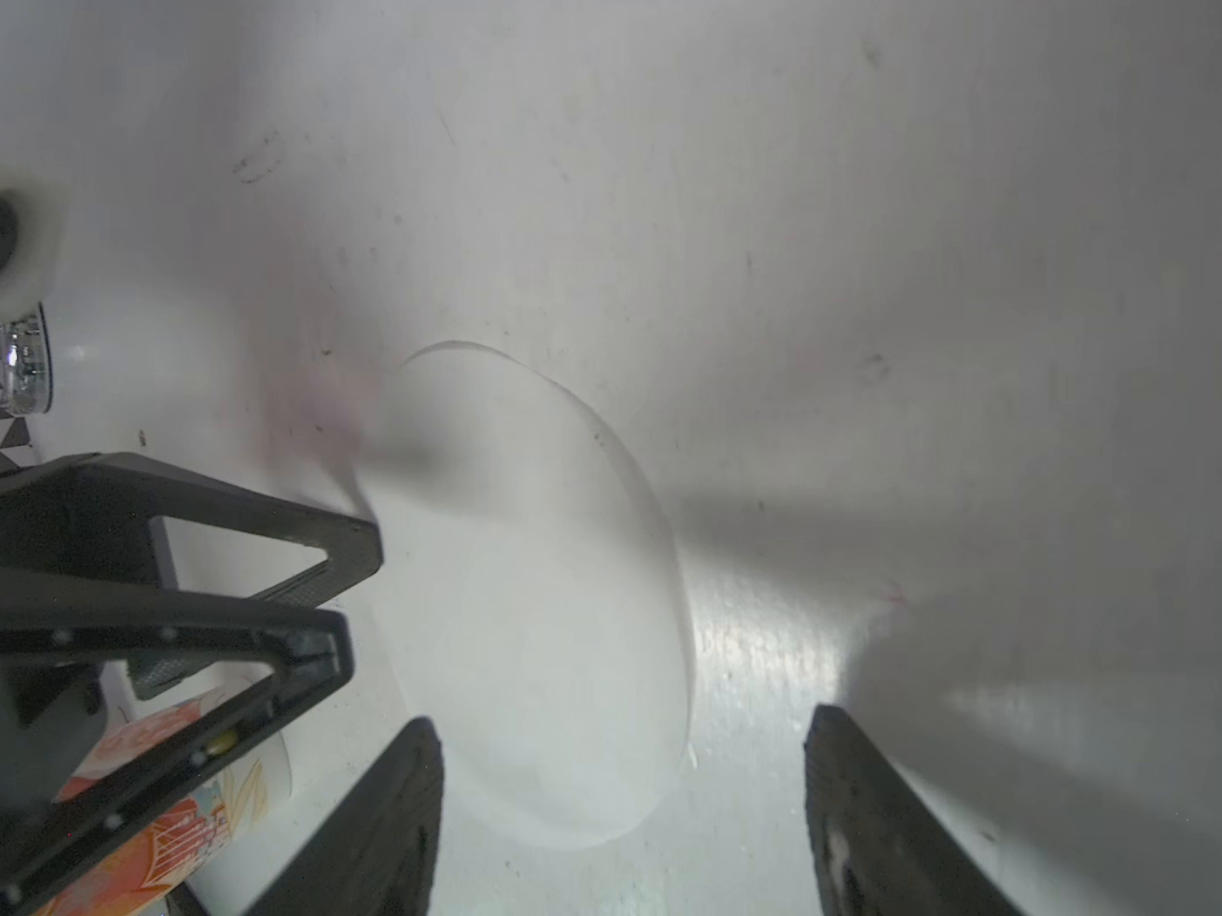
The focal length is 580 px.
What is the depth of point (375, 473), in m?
0.170
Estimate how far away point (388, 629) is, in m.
0.180
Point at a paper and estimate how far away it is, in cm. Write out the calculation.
Position in the image: (524, 594)
Edge pixels: (470, 342), (587, 845)
Size in pixels = sqrt((587 - 470)**2 + (845 - 342)**2) = 516 px
Real size ~ 11.5 cm
Distance from the camera = focal length * real size / size in pixels = 580 * 11.5 / 516 = 12.9 cm
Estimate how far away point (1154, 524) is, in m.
0.069
